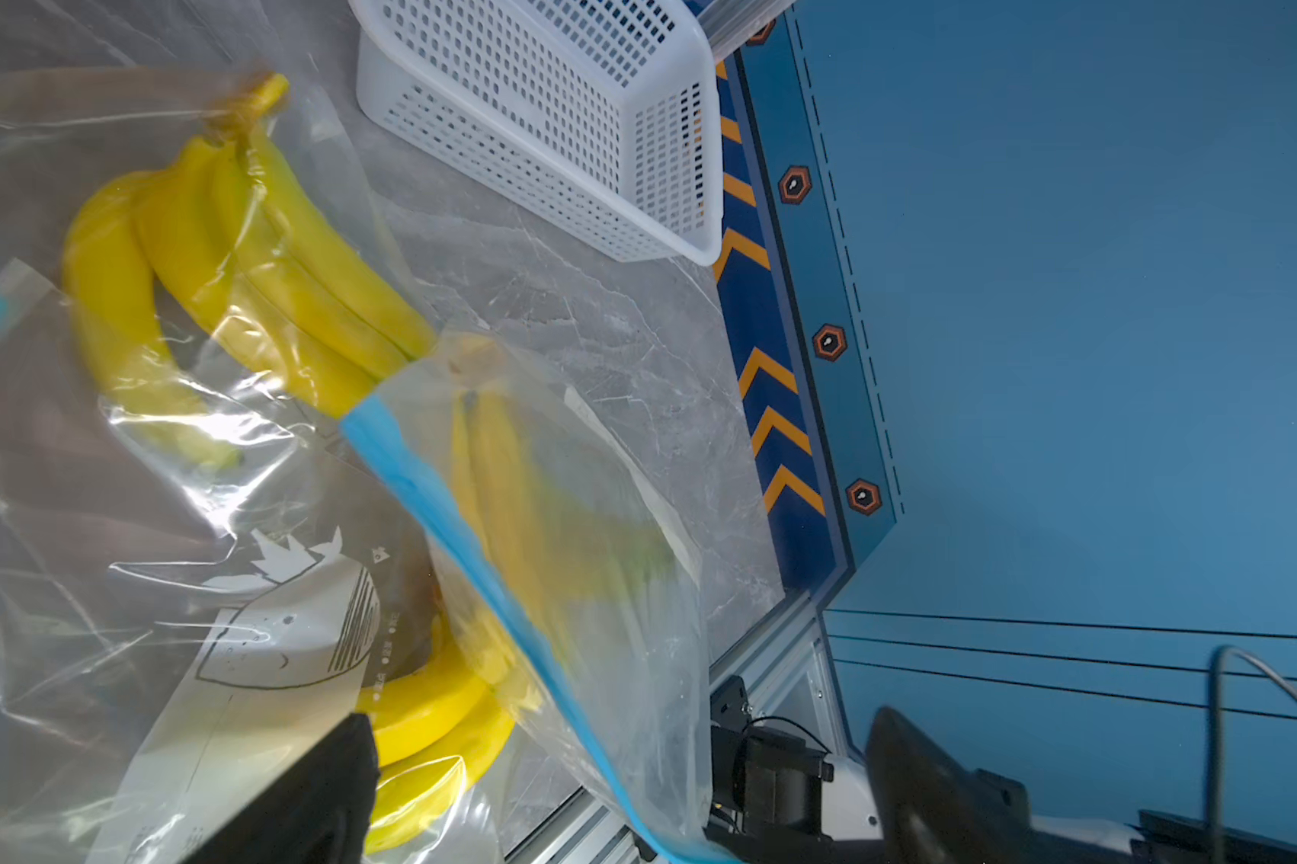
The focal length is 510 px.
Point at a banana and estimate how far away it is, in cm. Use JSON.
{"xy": [421, 785], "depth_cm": 25.8}
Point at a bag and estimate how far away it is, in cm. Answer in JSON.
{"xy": [85, 760], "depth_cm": 24.0}
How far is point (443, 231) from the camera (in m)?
0.411
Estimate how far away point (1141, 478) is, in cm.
50.0
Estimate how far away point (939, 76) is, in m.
0.552
